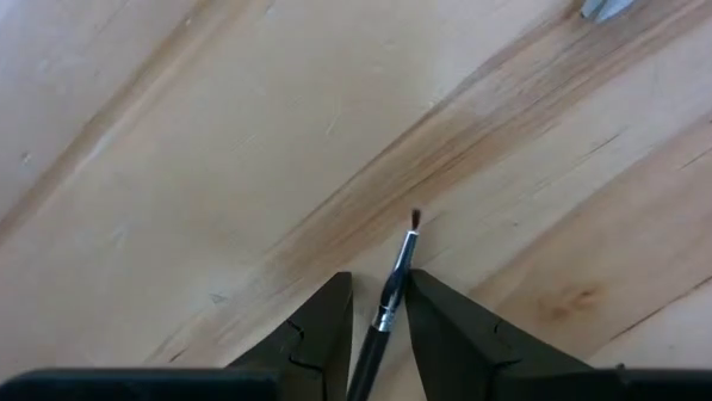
Query: I'm trying to aim at the thin dark brush at pixel (389, 304) — tell me the sideways and up/down shift. (in cm)
Result: right 0.2 centimeters, down 0.3 centimeters
Query: depth from camera for the thin dark brush at pixel (389, 304)
A) 10.6 centimeters
B) 16.4 centimeters
Result: A
